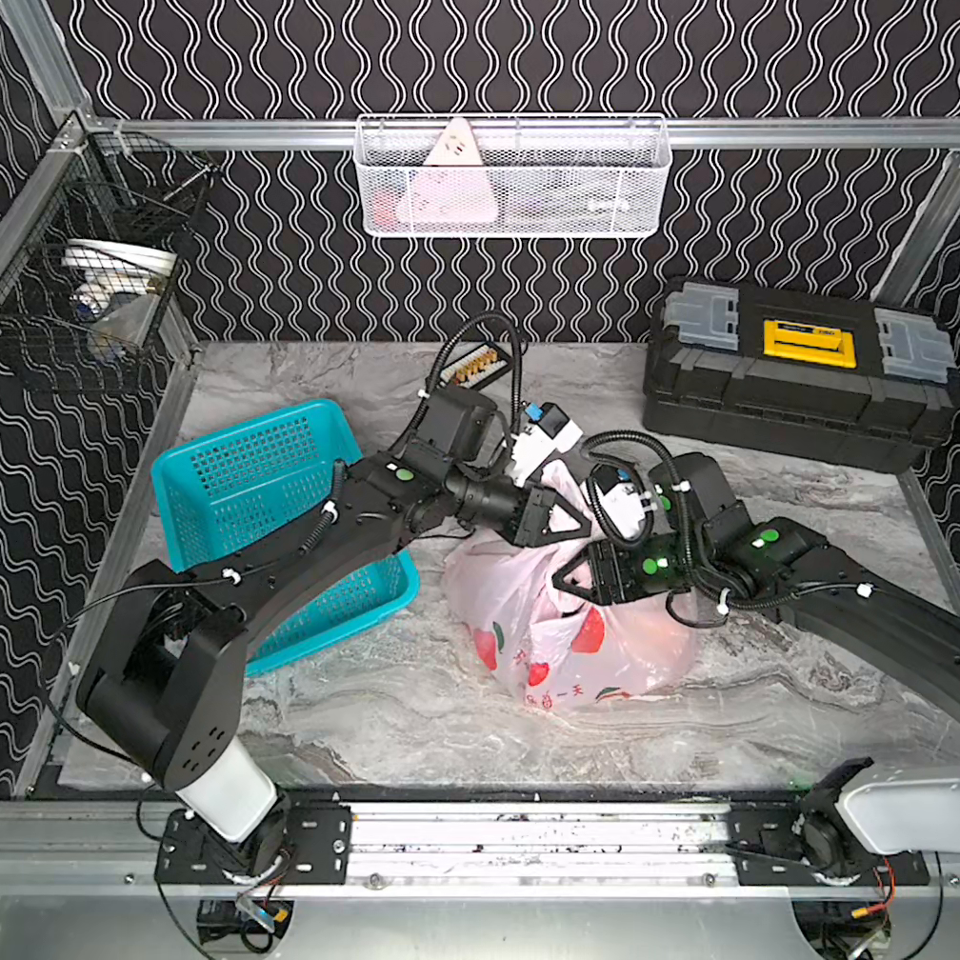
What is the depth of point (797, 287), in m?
1.174
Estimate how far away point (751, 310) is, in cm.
103.6
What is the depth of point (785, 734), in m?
0.836
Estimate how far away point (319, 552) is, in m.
0.533
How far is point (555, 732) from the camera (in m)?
0.837
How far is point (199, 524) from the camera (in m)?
0.981
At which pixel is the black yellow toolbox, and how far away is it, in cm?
(889, 372), 95.2 cm
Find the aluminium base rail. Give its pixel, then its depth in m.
(451, 848), 0.769 m
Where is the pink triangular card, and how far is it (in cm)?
(430, 195), 88.9 cm
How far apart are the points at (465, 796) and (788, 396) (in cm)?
65.6
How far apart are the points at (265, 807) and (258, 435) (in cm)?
50.5
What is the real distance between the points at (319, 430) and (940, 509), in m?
0.921
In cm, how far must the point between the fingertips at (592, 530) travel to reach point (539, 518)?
7.4
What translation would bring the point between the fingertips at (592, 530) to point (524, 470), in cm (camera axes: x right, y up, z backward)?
-7.6, 6.6, 3.9
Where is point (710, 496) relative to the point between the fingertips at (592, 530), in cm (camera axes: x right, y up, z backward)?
9.3, 4.7, 10.7
